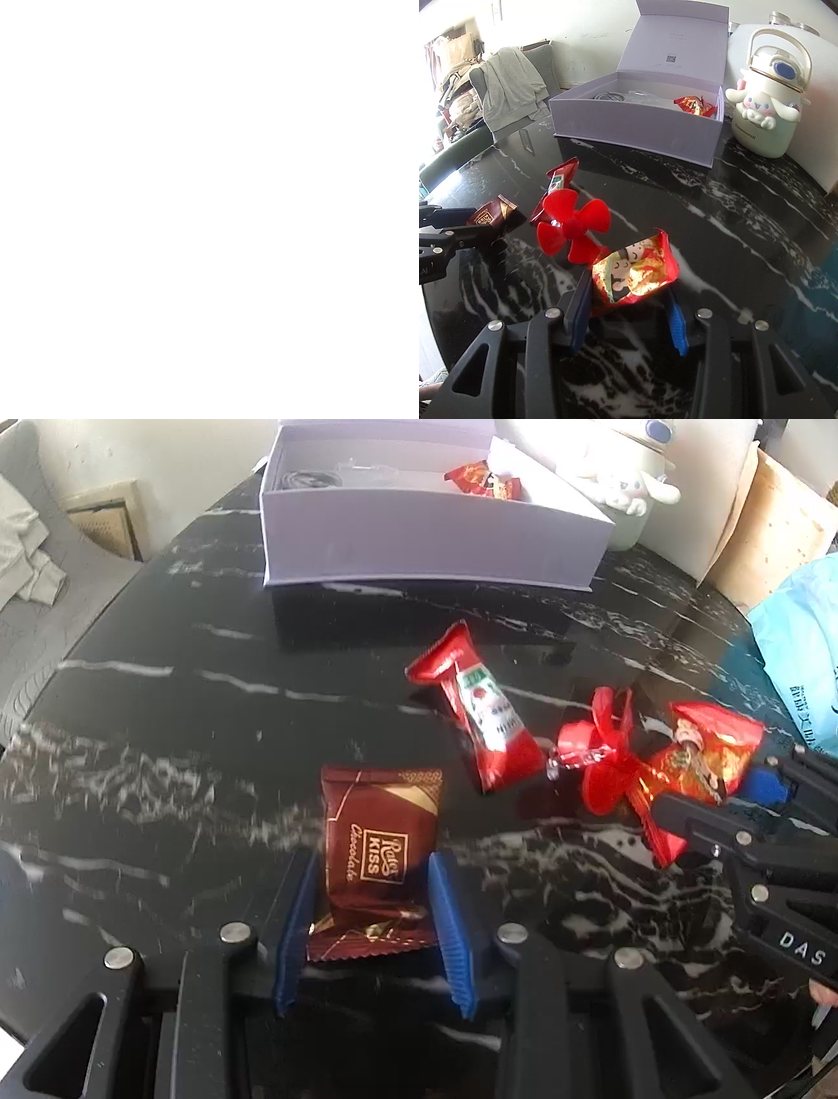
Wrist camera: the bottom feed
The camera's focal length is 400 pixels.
Behind point (x=551, y=991), at a greater camera distance, sits the black marble table at (x=130, y=723), by 8.1 centimetres.
Measured in 3D, the distance from point (x=321, y=712) to point (x=486, y=1015) is 13.1 centimetres.
From the lens, the brown chocolate packet at (x=382, y=832) is about 12.5 centimetres away.
The real-world distance between the black marble table at (x=130, y=723) and the brown chocolate packet at (x=382, y=832) is approximately 12.5 centimetres.
The z-distance from the camera to point (x=262, y=995) is 6.2 centimetres.
For point (x=321, y=712) versus point (x=486, y=1015), the deeper object is point (x=321, y=712).
From the viewpoint of this photo, point (x=326, y=967) is 11.2 centimetres away.
From the lens, point (x=94, y=904) is about 10.2 centimetres away.
